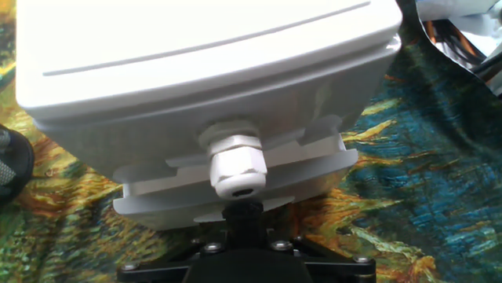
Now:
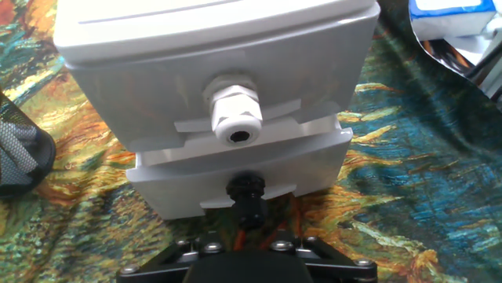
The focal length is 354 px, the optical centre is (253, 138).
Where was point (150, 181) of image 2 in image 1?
[140, 213]
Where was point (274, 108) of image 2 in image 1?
[277, 138]
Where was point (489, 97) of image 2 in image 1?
[497, 95]
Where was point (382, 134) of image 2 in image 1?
[382, 130]
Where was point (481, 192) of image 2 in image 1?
[481, 192]
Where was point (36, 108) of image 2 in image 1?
[6, 105]
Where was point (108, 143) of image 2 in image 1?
hidden
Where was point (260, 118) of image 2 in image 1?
[264, 170]
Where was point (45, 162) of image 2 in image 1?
[23, 170]
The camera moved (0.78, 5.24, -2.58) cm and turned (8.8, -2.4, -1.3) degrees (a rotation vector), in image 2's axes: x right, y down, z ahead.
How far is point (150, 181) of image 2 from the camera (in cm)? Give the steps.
Same point in image 1: (140, 213)
Lens distortion: small
With the camera's turn undone = (140, 213) rotated by (-8.8, 2.4, 1.3) degrees = (149, 268)
Shift in y = 268 − 181 = 87 px
Pixels from centre = 268 − 138 = 130 px
Depth = (focal length × move down − pixels from centre × move ahead) ÷ shift = (354 × 5.24 − 130 × (-2.58)) ÷ 87 = (1854.96 − (-335.4)) ÷ 87 = 2190.36 ÷ 87 = 25.2 cm
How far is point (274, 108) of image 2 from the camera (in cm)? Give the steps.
Same point in image 1: (277, 138)
Lens distortion: small
With the camera's turn undone = (277, 138) rotated by (-8.8, 2.4, 1.3) degrees = (292, 194)
Shift in y = 194 − 108 = 86 px
Pixels from centre = 194 − 138 = 56 px
Depth = (focal length × move down − pixels from centre × move ahead) ÷ shift = (354 × 5.24 − 56 × (-2.58)) ÷ 86 = (1854.96 − (-144.48)) ÷ 86 = 1999.44 ÷ 86 = 23.2 cm
